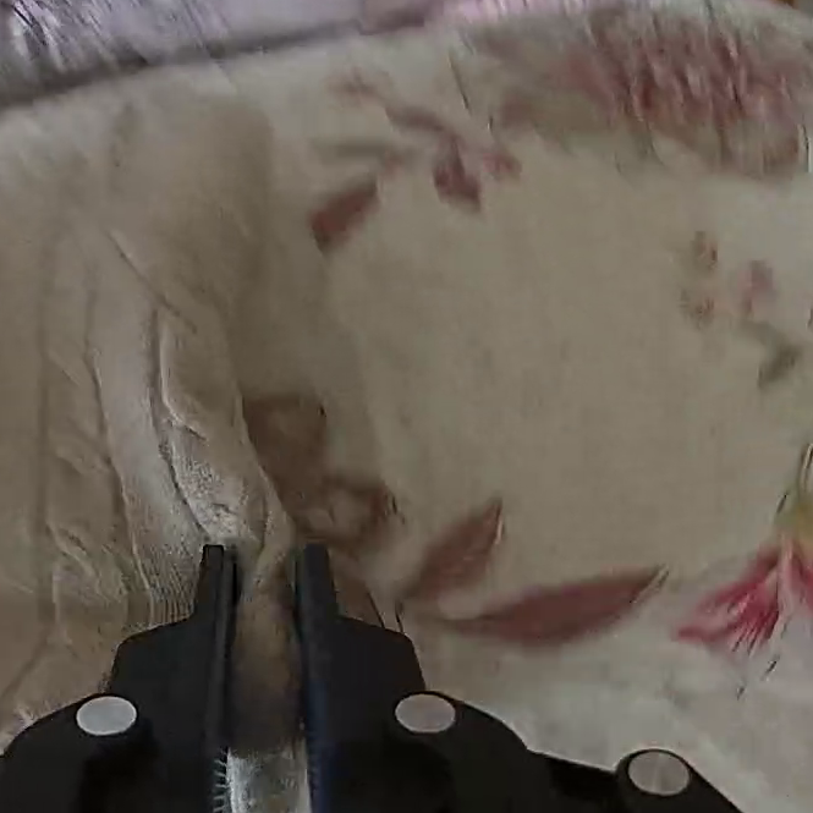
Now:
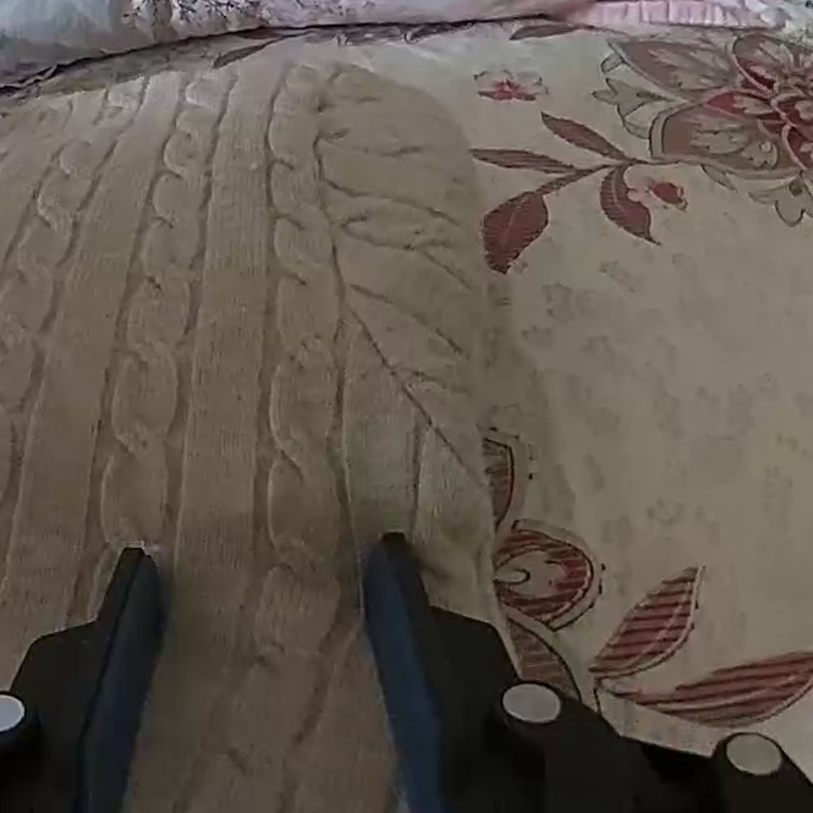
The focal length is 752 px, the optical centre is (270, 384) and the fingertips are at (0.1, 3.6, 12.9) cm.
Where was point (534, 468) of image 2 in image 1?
[344, 423]
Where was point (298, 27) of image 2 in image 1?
[167, 53]
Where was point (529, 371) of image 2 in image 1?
[345, 337]
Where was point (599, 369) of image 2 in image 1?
[415, 329]
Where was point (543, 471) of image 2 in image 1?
[352, 425]
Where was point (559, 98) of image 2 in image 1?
[402, 88]
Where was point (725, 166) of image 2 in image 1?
[567, 133]
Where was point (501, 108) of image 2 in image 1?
[346, 104]
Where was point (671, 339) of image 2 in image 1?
[493, 295]
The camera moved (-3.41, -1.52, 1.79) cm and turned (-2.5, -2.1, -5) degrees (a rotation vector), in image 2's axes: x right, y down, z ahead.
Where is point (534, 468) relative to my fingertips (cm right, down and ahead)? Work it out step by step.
Match in image 1: (344, 423)
Lens distortion: too large to triangulate
Depth by eye ≈ 15.5 cm
Right of the camera ≈ 5.7 cm
Down from the camera ≈ 1.8 cm
From the fingertips = (right, down, depth) − fingertips = (5.7, 1.8, 15.5) − (0.1, 3.6, 12.9) = (5.6, -1.8, 2.6) cm
Between the fingers? no
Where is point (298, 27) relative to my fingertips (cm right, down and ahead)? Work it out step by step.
Match in image 1: (167, 53)
Lens distortion: too large to triangulate
Depth by eye ≈ 29.8 cm
Right of the camera ≈ 1.2 cm
Down from the camera ≈ -15.4 cm
From the fingertips = (right, down, depth) − fingertips = (1.2, -15.4, 29.8) − (0.1, 3.6, 12.9) = (1.1, -19.0, 16.9) cm
Between the fingers? no
